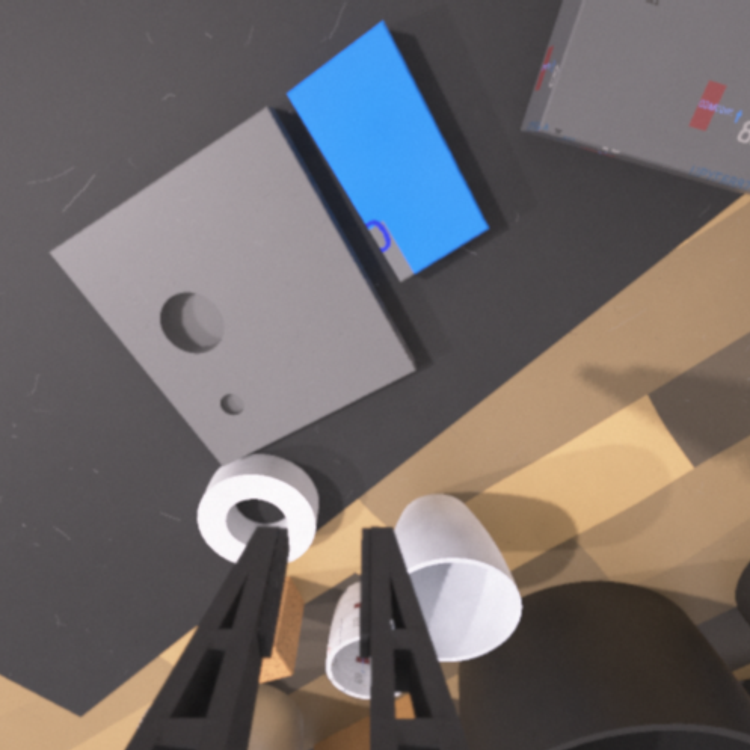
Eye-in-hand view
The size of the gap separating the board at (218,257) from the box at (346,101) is 0.9cm.
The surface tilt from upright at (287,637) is 0 degrees.
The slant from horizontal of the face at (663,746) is 85 degrees.
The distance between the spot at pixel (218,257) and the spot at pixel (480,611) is 20.7cm.
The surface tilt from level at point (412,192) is 0 degrees.
